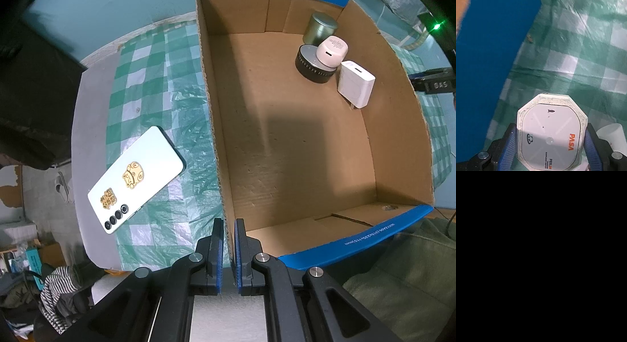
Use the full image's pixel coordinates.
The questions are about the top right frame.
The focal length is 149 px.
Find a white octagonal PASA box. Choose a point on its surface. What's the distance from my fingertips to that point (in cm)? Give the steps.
Where the fingertips would meet: pixel (551, 130), depth: about 12.9 cm
White octagonal PASA box: pixel (551, 135), depth: about 9.8 cm
Forward = object depth - fingertip depth = 9.8 - 12.9 = -3.1 cm
Right of the fingertips: about 0.0 cm
Down from the fingertips: about -0.5 cm
Straight-line distance = sqrt(forward^2 + right^2 + down^2) = sqrt((-3.1)^2 + 0.0^2 + (-0.5)^2) = 3.1 cm
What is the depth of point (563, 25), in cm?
17.3
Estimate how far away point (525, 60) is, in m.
0.18
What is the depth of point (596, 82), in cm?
17.0
